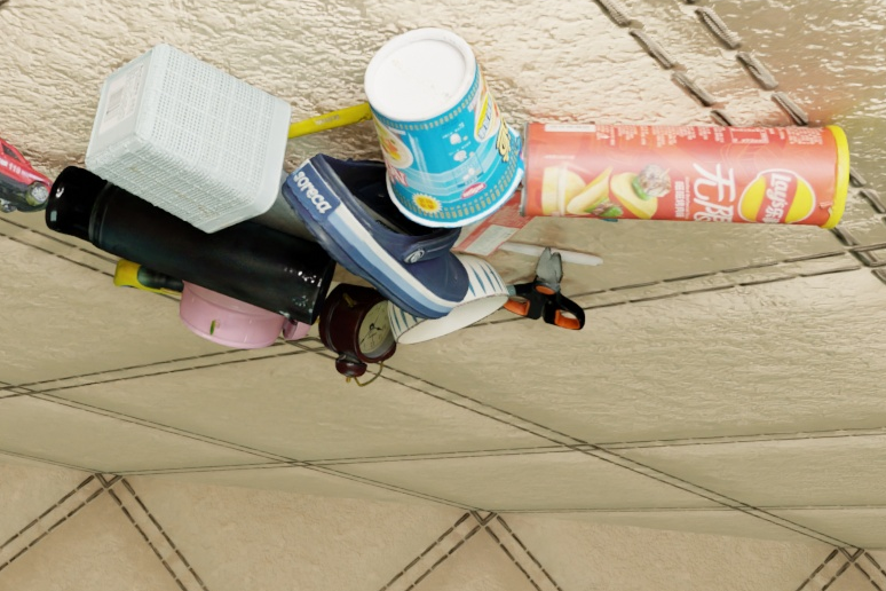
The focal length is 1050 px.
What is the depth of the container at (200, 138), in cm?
73.8
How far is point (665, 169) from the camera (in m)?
0.702
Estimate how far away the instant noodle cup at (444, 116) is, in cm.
68.5
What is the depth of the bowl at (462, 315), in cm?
100.1
